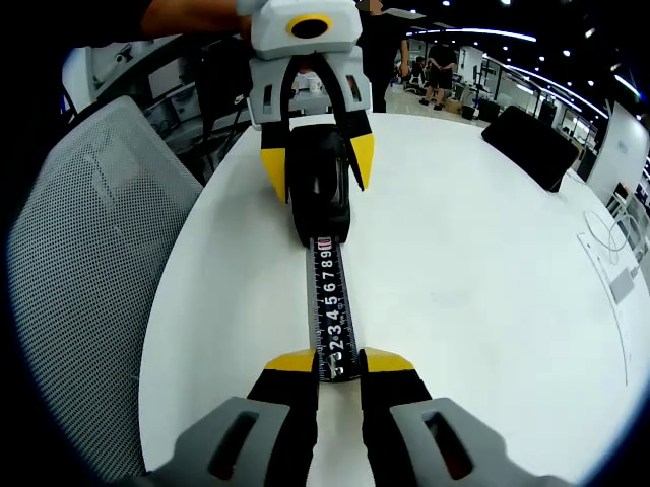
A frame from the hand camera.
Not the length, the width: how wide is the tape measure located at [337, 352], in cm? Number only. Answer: 2.3
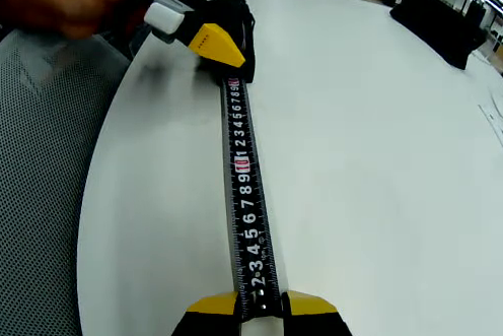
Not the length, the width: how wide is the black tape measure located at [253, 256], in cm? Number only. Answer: 2.4
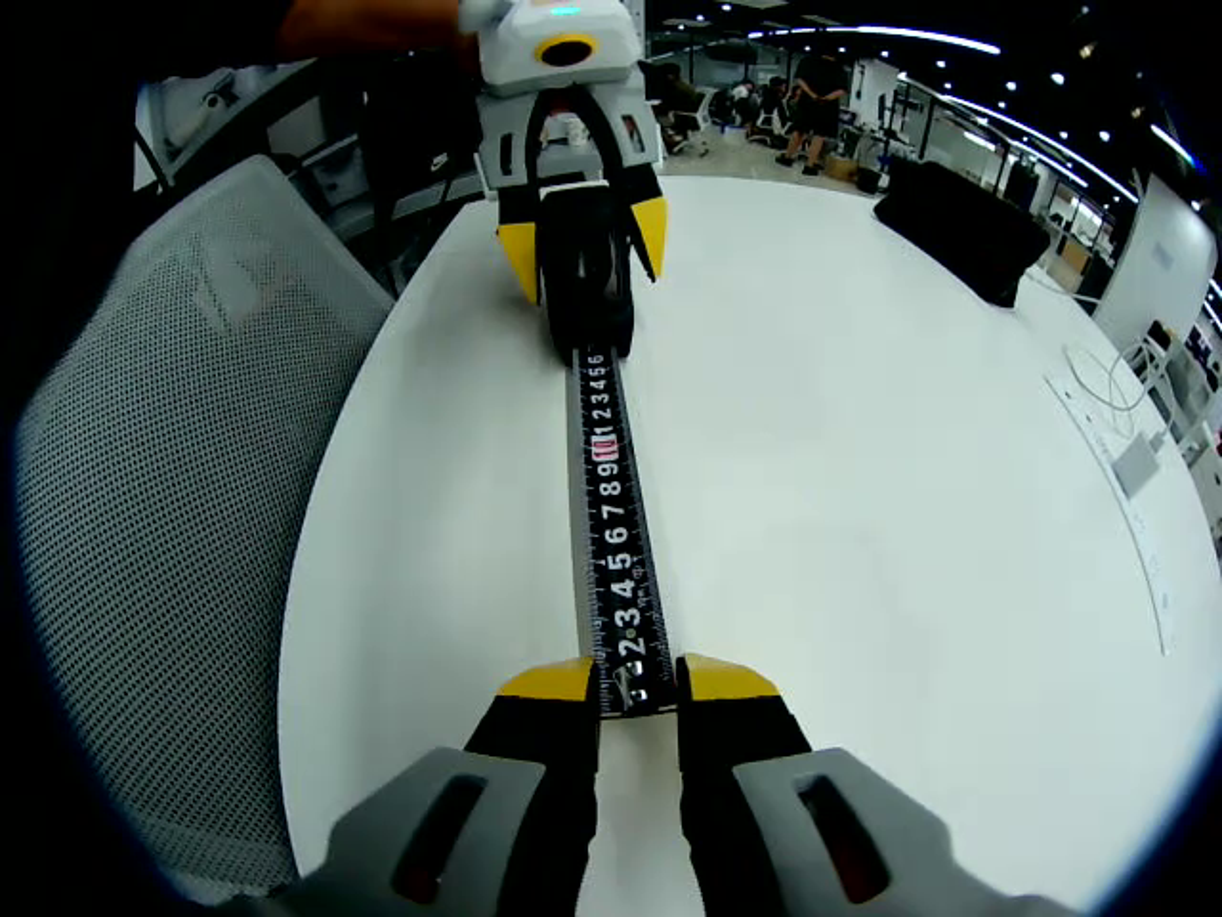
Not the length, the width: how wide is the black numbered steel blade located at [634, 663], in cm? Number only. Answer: 2.7
